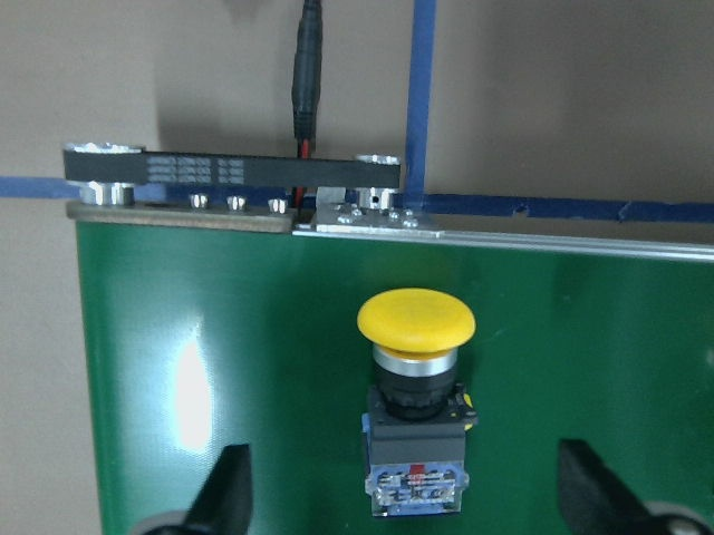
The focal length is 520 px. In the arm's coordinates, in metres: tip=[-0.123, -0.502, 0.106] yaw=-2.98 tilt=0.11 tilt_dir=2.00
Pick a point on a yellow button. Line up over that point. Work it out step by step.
Yellow button: pixel (413, 320)
Going straight down, the gripper lands at: (393, 416)
Offset right in the image ≈ 0.007 m
Offset up in the image ≈ 0.034 m
Image right, in the arm's axes = (cos(yaw), sin(yaw)) = (cos(-2.98), sin(-2.98)) = (-0.987, -0.161)
Image up, in the arm's axes = (-sin(yaw), cos(yaw)) = (0.161, -0.987)
Move = offset right * image right + offset up * image up = 0.007 * (-0.987, -0.161) + 0.034 * (0.161, -0.987) = (-0.001, -0.035) m
Goal = tip + move = (-0.123, -0.502) + (-0.001, -0.035) = (-0.124, -0.537) m
Length of the move = sqrt((-0.001)^2 + (-0.035)^2) = 0.035 m
Lined up to begin with (within 0.02 m)? 0.035 >= 0.02, so no
